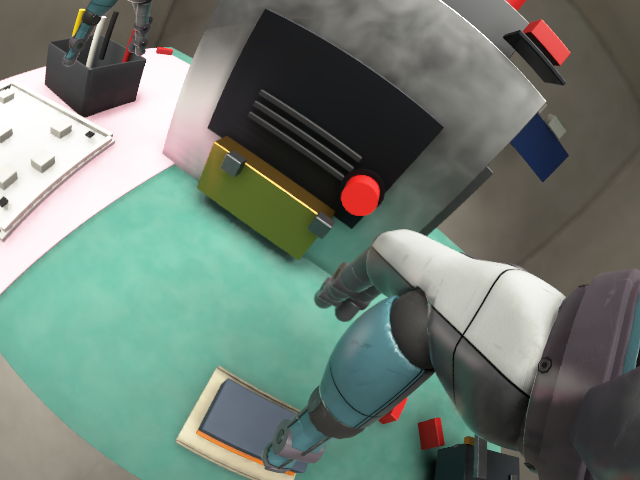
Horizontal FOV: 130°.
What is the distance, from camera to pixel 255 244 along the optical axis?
0.491m

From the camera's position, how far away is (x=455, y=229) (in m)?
2.433

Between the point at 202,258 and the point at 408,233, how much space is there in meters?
0.355

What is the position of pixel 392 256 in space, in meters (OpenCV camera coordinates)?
(0.033, 0.007, 0.125)

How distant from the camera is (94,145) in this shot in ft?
1.238

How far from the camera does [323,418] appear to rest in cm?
10.4

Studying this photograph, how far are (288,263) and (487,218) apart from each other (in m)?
2.396

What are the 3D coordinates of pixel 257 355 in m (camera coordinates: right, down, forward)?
(-0.086, 0.159, 0.360)

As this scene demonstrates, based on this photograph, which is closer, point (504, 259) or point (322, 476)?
point (322, 476)

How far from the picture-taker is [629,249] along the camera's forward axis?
3.984ft

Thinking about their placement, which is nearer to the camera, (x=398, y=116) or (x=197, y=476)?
(x=197, y=476)

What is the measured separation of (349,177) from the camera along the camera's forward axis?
40.1 centimetres

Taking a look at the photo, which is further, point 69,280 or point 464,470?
point 464,470

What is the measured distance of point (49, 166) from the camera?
30.2cm

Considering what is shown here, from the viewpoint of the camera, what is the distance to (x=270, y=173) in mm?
419

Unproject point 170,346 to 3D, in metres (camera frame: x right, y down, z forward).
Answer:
(-0.186, 0.133, 0.300)

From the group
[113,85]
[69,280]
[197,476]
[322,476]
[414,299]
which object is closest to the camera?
[414,299]

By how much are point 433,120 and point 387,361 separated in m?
0.339

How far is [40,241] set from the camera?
252mm

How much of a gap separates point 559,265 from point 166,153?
2.869 metres

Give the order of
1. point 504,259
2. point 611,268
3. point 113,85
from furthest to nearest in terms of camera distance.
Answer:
point 504,259 > point 611,268 > point 113,85

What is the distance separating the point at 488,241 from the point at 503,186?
58.0 centimetres

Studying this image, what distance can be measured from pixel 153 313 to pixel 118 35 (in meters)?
2.759
